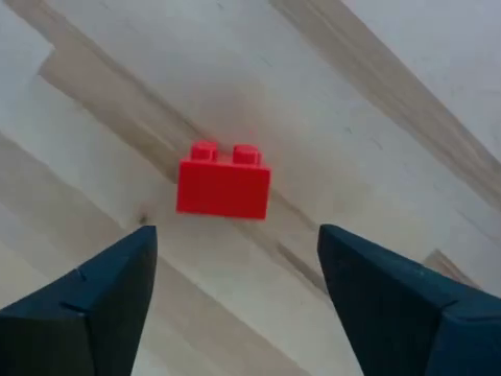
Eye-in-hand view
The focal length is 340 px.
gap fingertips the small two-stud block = 2 centimetres.
